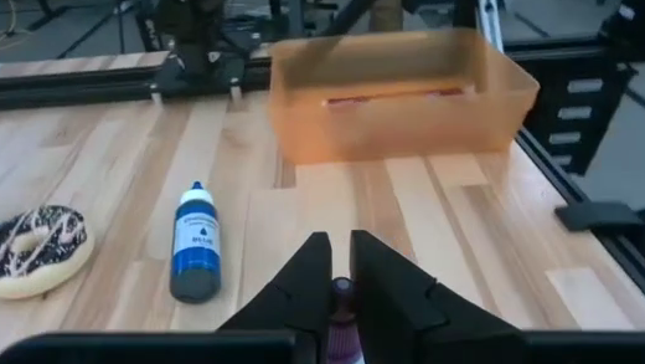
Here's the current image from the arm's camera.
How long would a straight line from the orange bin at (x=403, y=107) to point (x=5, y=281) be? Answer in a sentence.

A string stretched from the orange bin at (x=403, y=107) to point (x=5, y=281) would measure 34.3cm.

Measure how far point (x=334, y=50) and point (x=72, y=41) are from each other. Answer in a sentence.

The distance of point (x=334, y=50) from point (x=72, y=41) is about 381.6cm.

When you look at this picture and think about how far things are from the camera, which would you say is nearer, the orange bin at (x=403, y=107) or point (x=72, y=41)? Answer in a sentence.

Looking at the orange bin at (x=403, y=107) and point (x=72, y=41), the camera sits closer to the orange bin at (x=403, y=107).

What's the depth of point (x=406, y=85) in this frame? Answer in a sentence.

The distance from the camera to point (x=406, y=85) is 52.7cm.

